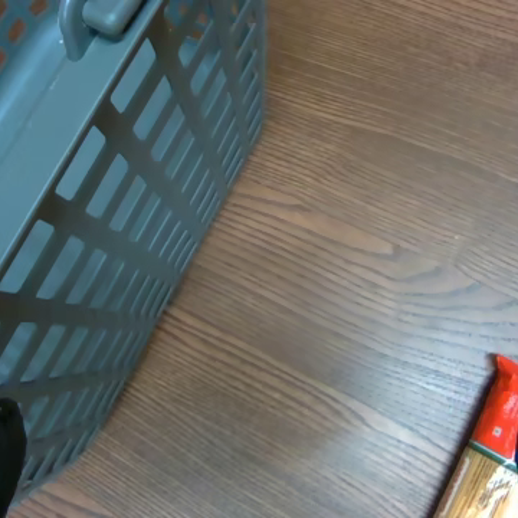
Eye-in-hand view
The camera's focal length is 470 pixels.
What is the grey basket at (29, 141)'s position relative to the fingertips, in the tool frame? Left by 69 millimeters, up by 43 millimeters, forward by 68 millimeters
